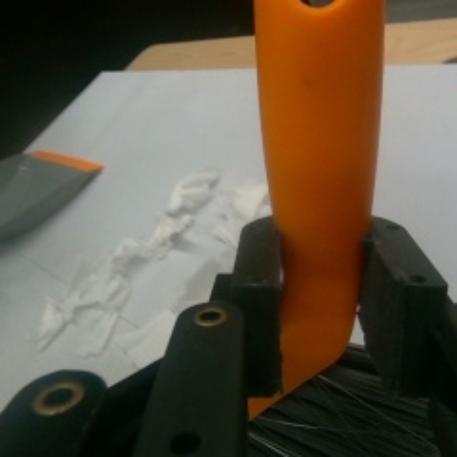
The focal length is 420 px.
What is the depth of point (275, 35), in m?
0.076
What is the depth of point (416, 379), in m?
0.078
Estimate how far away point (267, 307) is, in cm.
7.5
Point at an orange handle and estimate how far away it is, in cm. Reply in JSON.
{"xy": [318, 42], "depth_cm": 7.4}
